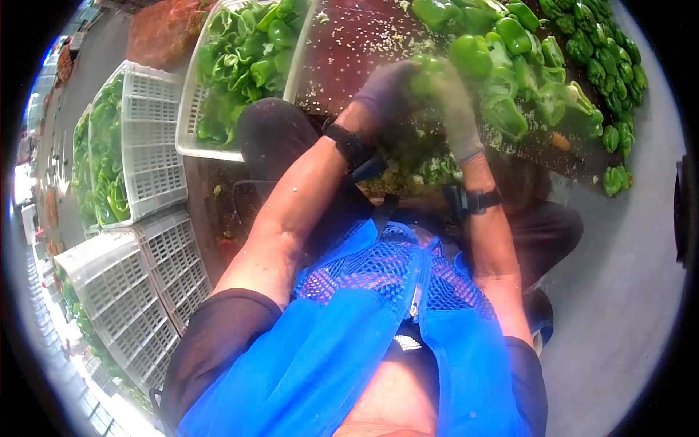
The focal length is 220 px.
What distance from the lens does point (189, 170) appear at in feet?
2.034

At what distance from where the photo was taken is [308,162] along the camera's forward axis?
28.9cm

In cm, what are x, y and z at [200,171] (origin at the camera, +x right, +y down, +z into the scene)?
(-55.3, -14.6, 67.3)

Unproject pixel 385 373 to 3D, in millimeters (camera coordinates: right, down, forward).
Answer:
(28, 133, 145)

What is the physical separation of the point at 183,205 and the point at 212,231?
0.165 m

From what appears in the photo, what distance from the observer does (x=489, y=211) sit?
27.6 cm

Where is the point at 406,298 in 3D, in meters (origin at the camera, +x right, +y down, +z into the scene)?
(0.053, 0.085, 0.202)

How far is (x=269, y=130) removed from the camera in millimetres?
290

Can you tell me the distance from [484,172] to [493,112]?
0.185m

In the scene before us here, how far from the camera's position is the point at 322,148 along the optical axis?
289 millimetres

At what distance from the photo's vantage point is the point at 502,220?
26.9 cm

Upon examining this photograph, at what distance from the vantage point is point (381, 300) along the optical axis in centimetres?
19.0

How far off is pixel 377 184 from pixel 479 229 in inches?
15.61

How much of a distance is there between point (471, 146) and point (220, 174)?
831mm

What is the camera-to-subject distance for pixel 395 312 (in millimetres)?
190

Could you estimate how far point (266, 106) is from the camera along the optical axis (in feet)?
0.927
